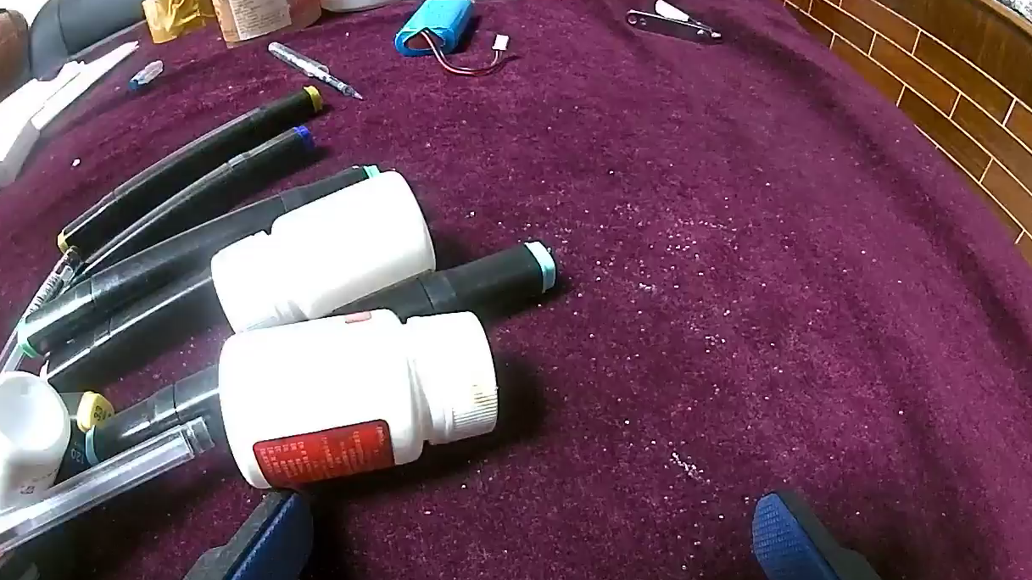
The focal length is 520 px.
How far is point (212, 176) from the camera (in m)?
0.174
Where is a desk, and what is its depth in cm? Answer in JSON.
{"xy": [738, 283], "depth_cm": 15.5}
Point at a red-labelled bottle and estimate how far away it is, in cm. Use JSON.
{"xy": [356, 402], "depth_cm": 9.5}
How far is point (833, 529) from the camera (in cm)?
10.7
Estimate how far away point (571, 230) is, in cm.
16.8
